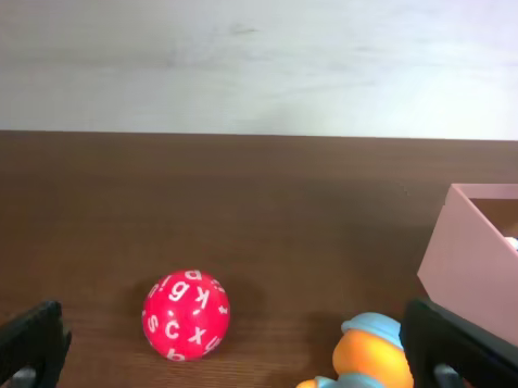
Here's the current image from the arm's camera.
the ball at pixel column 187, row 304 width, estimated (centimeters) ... 6
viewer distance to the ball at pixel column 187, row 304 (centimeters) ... 23
